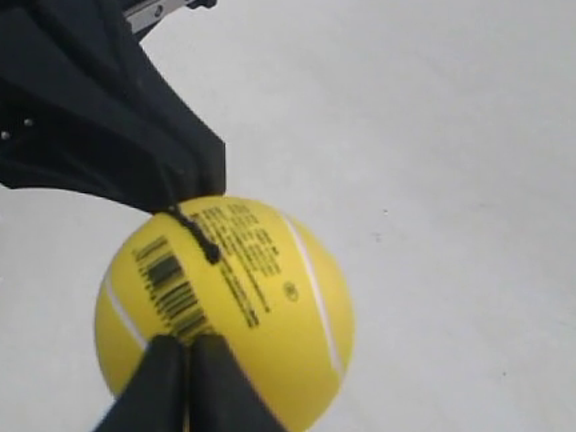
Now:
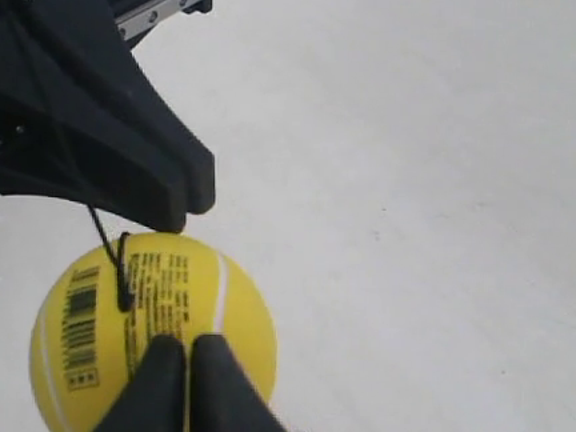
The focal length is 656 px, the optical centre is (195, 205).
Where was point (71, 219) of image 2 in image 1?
[73, 216]
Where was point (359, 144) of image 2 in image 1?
[361, 145]
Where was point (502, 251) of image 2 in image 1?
[504, 252]
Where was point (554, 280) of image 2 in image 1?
[556, 282]
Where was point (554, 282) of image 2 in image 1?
[556, 283]
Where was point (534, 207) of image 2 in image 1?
[536, 208]
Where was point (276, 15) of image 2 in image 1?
[278, 15]
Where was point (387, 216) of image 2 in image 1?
[389, 217]
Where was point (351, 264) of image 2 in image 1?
[353, 265]
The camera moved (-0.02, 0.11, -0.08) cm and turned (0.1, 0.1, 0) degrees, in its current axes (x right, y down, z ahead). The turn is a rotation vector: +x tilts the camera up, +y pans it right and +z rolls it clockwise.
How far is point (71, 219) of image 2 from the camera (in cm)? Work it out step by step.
Same point in image 1: (73, 216)
Lens distortion: small
Without the rotation = (73, 216) rotated by (-0.1, -0.1, 0) degrees = (72, 217)
Shift in y = 217 − 219 = -2 px, too small to triangulate
Depth by eye ≈ 49.6 cm
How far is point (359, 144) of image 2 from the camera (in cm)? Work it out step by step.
Same point in image 1: (361, 145)
Lens distortion: small
Without the rotation = (361, 145) rotated by (-0.1, -0.1, 0) degrees = (360, 146)
Shift in y = 146 − 144 = 2 px, too small to triangulate
Depth by eye ≈ 48.0 cm
